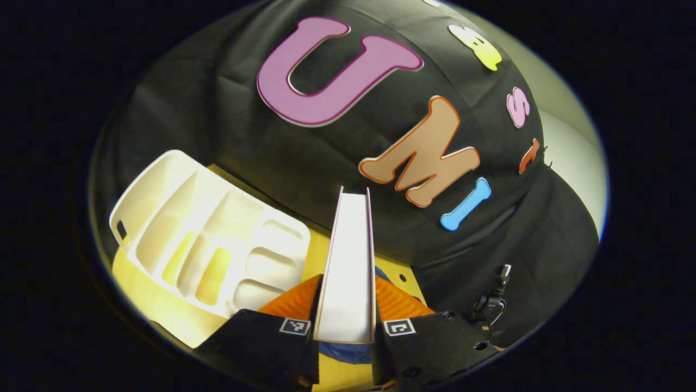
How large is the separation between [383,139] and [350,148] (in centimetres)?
8.0

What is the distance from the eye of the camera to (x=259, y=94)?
296 mm

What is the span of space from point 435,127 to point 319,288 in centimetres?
42.9

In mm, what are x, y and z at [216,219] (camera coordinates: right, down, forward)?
(-290, 51, 302)

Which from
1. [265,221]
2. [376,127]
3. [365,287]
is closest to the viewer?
[365,287]

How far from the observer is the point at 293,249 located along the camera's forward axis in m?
0.302

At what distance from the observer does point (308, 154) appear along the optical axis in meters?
0.396

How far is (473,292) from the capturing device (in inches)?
23.52

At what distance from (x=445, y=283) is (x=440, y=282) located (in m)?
0.035

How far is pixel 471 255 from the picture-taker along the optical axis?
2.285 ft

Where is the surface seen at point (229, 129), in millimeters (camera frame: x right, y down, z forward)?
(-318, -212, 352)

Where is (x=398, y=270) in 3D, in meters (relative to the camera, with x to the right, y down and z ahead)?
(0.235, 0.381, 0.736)

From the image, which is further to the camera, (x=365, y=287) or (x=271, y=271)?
(x=271, y=271)

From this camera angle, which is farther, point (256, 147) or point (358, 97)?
point (256, 147)

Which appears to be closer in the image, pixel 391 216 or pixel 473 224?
pixel 391 216

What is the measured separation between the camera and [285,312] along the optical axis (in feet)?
0.250

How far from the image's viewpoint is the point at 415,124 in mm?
355

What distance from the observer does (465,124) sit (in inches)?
14.23

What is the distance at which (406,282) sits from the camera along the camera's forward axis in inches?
27.69

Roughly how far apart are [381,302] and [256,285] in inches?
9.01

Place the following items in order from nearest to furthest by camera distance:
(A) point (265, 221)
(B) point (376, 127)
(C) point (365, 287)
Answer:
(C) point (365, 287), (A) point (265, 221), (B) point (376, 127)

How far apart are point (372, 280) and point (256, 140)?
0.431m

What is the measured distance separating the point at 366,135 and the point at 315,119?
12.2 centimetres
